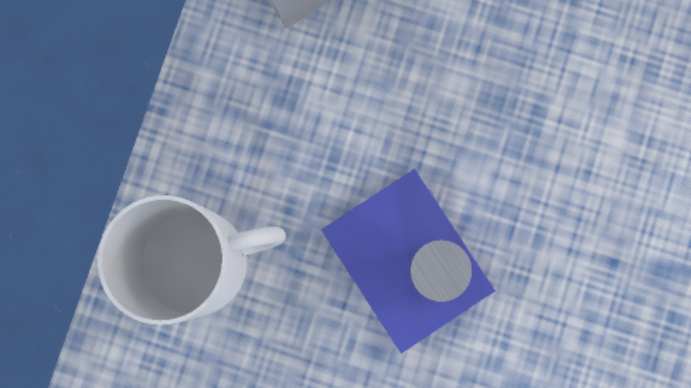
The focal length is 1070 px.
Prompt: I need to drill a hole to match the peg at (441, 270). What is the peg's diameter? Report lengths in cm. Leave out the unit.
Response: 3.5

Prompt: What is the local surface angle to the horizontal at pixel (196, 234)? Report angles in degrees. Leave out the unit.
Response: 0

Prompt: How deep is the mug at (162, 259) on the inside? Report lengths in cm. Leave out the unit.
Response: 8.2

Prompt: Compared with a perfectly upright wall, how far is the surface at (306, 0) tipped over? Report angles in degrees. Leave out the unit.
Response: 0

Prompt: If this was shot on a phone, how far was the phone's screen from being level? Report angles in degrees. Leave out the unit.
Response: 6

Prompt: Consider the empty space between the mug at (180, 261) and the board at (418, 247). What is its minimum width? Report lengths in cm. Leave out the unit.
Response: 2.8

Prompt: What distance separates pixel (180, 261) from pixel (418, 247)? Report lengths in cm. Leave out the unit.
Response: 15.1

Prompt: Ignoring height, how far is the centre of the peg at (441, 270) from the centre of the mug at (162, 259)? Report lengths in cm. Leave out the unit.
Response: 15.6

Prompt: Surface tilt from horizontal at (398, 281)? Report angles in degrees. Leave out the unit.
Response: 0

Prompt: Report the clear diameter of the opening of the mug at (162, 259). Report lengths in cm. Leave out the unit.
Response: 6.7

